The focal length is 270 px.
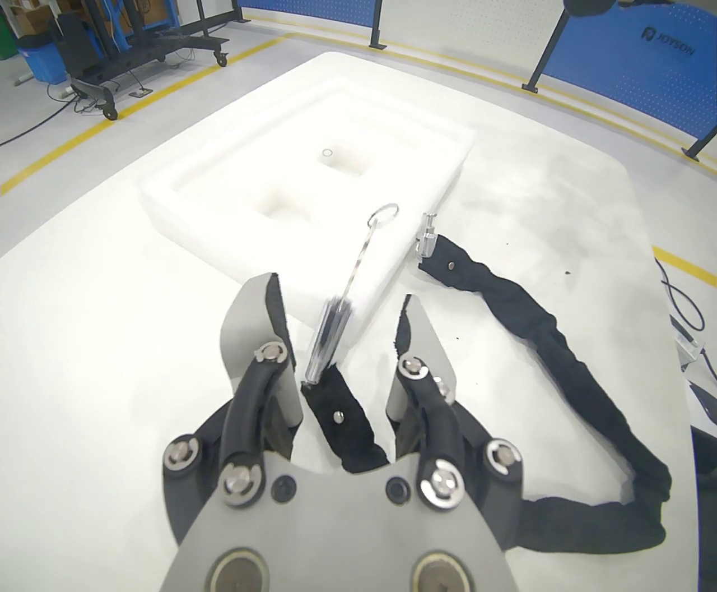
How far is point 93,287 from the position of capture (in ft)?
0.65

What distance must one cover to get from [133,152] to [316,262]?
1643 millimetres

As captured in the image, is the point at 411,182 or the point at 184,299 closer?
the point at 184,299

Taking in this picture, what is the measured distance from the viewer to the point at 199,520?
52 millimetres

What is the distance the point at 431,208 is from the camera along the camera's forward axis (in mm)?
242

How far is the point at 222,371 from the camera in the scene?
6.97 inches

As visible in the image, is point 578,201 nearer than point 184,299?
No

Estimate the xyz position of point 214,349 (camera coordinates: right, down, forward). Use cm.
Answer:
(-8.9, 3.3, 18.4)

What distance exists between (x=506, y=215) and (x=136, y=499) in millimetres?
406

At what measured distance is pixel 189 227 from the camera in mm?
192

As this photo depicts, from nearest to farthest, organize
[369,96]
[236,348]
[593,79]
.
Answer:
[236,348] < [369,96] < [593,79]

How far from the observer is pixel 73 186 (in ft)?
3.64

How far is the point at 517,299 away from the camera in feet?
0.71

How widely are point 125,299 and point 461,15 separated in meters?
3.18

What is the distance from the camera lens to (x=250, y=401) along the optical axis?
0.07 metres

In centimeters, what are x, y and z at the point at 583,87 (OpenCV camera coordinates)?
(197.7, -175.0, 198.5)

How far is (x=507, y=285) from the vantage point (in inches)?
8.84

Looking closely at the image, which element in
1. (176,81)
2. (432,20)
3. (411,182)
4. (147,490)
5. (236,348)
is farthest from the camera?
(432,20)

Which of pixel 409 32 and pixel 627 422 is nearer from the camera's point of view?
pixel 627 422

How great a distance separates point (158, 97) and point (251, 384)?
89.79 inches

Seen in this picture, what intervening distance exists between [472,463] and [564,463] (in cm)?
17.2

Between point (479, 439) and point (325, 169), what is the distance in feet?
0.83

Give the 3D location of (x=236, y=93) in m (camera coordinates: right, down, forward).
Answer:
(-0.680, -1.329, 1.657)
